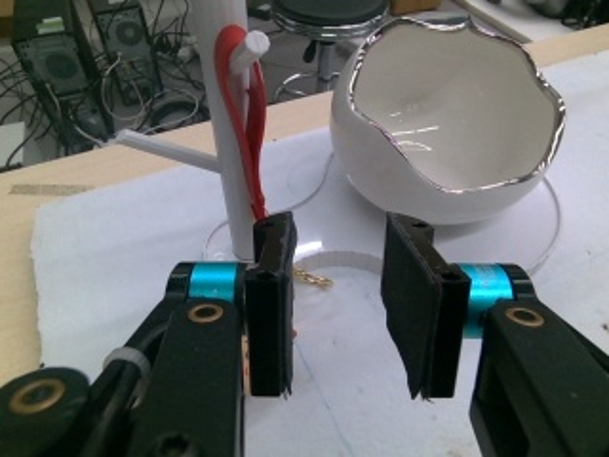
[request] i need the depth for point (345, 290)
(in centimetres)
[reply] I'd estimate 25.5 centimetres.
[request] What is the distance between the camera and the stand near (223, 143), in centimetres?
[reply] It's 19.1 centimetres away.
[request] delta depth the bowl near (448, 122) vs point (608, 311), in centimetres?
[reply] 4.7 centimetres, approximately.
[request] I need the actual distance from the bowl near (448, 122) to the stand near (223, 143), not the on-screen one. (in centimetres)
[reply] ~18.1 centimetres
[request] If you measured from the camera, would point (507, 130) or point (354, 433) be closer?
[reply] It looks like point (354, 433) is nearer.
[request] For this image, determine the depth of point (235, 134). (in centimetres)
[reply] 17.3 centimetres.
